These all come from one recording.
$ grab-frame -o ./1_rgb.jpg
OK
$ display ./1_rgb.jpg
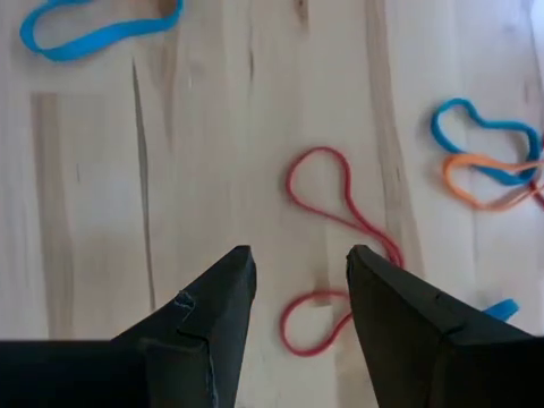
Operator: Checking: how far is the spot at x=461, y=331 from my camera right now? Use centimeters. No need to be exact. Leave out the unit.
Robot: 6
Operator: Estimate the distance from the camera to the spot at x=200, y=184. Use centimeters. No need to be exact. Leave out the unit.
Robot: 17
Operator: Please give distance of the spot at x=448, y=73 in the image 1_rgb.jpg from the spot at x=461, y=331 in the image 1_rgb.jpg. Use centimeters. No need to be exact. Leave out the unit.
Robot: 19
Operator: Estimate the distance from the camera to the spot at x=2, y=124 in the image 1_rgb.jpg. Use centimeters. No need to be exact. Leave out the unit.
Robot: 16
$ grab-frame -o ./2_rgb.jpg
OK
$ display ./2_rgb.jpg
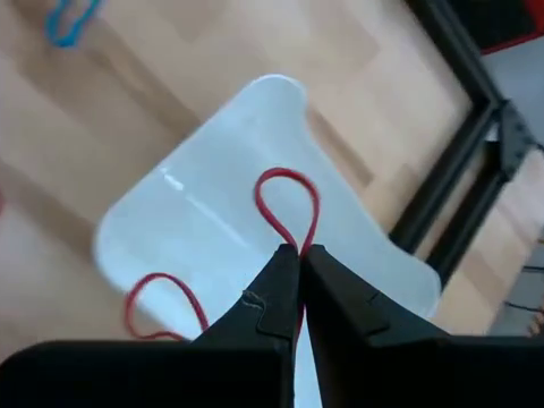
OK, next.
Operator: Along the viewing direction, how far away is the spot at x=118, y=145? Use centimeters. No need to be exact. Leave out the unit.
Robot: 24
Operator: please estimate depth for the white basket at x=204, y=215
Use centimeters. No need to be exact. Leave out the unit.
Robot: 26
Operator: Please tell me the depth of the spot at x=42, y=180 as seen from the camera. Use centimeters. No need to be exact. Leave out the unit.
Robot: 22
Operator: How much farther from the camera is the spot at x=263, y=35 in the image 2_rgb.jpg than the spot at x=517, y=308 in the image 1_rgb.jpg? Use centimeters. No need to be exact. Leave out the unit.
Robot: 8
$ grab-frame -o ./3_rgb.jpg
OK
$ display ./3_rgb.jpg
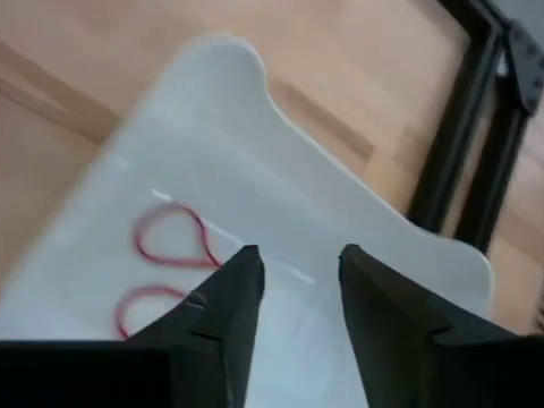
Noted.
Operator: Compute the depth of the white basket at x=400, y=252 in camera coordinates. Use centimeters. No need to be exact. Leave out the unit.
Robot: 21
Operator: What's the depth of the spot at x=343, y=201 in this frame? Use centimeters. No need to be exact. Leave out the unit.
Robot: 21
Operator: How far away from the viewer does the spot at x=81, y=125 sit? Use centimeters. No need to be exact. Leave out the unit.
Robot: 19
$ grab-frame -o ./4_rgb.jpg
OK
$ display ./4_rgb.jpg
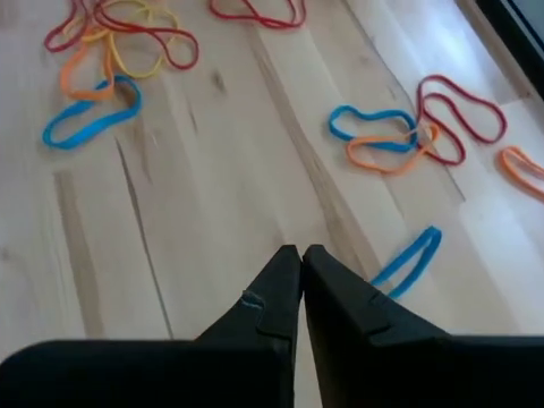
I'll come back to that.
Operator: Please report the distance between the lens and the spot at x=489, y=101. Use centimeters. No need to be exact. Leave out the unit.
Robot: 32
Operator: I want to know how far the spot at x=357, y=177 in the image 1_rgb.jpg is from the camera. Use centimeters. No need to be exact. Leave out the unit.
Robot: 19
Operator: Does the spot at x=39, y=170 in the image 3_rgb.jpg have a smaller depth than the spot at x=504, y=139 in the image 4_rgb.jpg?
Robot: Yes
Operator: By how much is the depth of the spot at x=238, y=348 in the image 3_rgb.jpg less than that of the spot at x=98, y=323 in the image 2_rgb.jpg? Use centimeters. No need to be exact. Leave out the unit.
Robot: 17
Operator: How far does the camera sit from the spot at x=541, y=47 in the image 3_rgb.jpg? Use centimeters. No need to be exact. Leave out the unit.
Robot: 35
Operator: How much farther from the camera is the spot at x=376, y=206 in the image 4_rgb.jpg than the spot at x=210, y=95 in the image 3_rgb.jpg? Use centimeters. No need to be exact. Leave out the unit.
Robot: 5
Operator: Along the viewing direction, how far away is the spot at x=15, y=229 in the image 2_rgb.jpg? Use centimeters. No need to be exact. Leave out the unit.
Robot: 22
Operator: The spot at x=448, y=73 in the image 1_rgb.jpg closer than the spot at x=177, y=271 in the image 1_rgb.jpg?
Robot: No
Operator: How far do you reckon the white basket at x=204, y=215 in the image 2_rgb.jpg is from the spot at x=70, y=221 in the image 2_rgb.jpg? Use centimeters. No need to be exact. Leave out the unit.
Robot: 8
